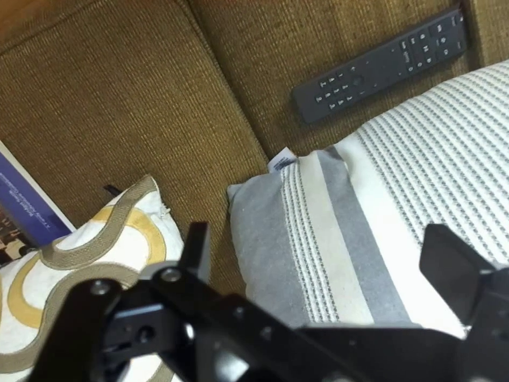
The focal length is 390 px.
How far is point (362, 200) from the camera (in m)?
0.351
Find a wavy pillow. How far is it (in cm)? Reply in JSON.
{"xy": [16, 301], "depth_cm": 42.1}
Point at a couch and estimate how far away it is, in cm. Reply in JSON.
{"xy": [124, 102], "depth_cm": 43.9}
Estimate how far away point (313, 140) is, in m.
0.465
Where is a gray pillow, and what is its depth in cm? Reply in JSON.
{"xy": [430, 183], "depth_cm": 31.7}
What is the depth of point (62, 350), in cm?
8.5
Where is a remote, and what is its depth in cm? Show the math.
Location: (379, 70)
Edge pixels: (373, 48), (392, 85)
Apparent size = sqrt((392 - 373)**2 + (85 - 48)**2) = 42 px
True size ~ 4.2 cm
Distance from the camera = focal length * true size / apparent size = 390 * 4.2 / 42 = 39.0 cm
